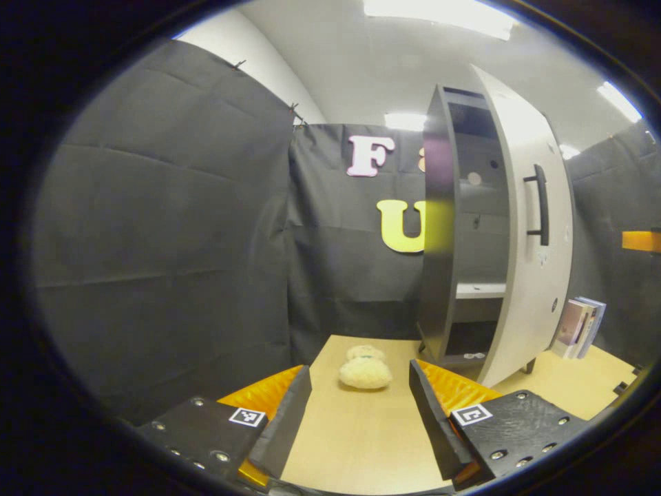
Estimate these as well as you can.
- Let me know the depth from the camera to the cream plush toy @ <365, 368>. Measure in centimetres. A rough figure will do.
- Looks like 49 centimetres.
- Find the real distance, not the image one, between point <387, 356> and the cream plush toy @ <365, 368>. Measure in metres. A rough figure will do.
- ~0.21 metres
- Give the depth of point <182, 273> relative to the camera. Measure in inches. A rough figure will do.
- Maybe 24 inches.
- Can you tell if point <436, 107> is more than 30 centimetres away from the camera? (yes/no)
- yes
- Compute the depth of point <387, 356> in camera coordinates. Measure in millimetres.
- That's 663 millimetres.
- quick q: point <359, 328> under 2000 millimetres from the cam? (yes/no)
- yes
